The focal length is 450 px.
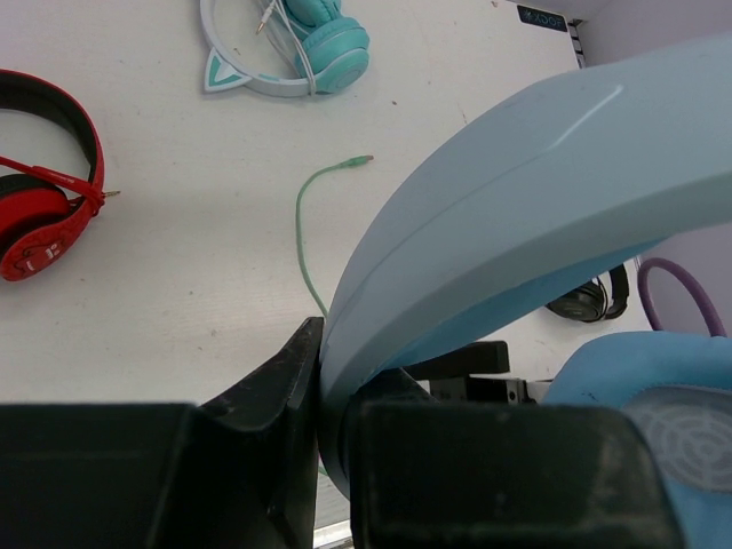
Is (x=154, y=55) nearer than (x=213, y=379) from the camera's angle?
No

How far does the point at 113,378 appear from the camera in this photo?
15.85 inches

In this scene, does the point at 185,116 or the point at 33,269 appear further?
the point at 185,116

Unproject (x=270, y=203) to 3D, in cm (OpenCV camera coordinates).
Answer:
(-9.6, -8.4, 49.8)

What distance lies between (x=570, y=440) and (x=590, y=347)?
0.182m

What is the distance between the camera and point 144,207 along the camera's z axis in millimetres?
445

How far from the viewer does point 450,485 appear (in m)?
0.033

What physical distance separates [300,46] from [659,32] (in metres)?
0.618

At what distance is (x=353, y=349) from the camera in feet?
0.275

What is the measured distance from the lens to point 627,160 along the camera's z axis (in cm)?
5.7

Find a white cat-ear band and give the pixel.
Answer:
[279, 86]

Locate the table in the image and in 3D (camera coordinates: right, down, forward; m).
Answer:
[206,275], at (-0.153, -0.004, 0.454)

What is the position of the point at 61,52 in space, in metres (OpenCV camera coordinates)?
(-0.298, -0.228, 0.447)

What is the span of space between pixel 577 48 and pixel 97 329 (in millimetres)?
893

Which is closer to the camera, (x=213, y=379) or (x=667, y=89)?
(x=667, y=89)

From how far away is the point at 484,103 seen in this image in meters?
0.662

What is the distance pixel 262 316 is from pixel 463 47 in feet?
1.675

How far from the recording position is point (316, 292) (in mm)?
495

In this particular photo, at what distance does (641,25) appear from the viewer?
747 millimetres
